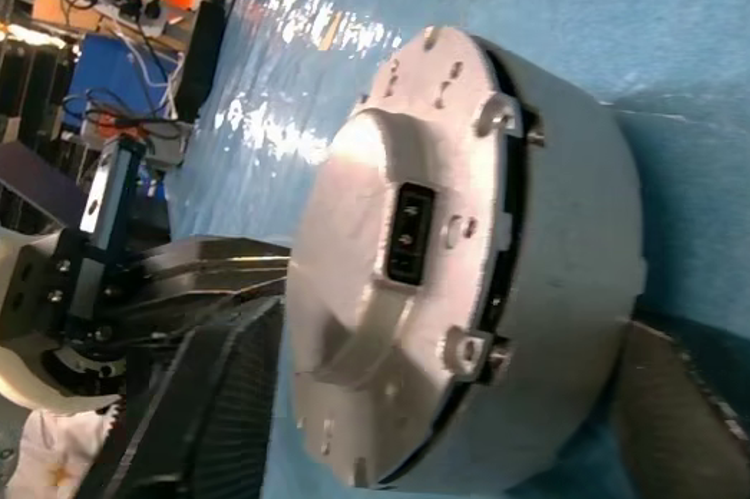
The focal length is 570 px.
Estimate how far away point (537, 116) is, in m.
0.09
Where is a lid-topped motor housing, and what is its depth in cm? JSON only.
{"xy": [466, 267], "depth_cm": 8.2}
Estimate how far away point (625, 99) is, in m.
0.11
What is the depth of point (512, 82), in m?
0.09
